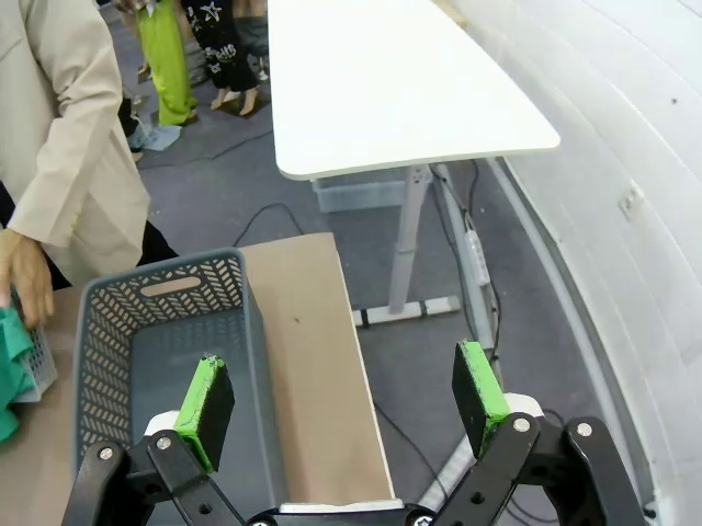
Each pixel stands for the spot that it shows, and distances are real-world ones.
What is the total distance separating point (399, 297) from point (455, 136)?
2.359ft

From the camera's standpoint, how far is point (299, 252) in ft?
1.950

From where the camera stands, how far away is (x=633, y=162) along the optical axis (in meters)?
1.014

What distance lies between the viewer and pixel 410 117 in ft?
2.546

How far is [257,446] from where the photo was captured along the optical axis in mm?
442

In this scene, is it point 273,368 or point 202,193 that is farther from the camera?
point 202,193

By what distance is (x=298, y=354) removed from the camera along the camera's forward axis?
0.506 metres

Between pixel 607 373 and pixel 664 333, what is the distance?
1.176 feet

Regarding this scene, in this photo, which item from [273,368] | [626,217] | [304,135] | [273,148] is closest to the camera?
[273,368]

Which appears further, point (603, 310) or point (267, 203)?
point (267, 203)

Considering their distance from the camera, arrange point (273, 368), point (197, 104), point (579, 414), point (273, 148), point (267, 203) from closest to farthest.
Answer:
point (273, 368) → point (579, 414) → point (267, 203) → point (273, 148) → point (197, 104)

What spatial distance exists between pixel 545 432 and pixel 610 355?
1.531 metres

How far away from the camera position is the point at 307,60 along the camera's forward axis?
3.069ft

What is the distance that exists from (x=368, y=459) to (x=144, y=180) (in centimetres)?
210.7

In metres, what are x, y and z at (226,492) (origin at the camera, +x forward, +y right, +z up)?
(0.412, -0.150, -0.263)

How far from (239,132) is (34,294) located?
1.997 metres

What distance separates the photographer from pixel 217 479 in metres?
0.421

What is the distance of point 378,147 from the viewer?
2.374 ft

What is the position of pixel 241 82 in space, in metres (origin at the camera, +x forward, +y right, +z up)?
(2.241, -0.688, 1.183)

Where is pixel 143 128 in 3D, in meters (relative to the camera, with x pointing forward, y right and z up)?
(2.150, -1.303, 0.896)

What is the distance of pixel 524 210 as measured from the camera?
1749mm

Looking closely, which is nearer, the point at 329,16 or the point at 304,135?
the point at 304,135

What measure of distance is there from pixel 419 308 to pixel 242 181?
1.106 meters
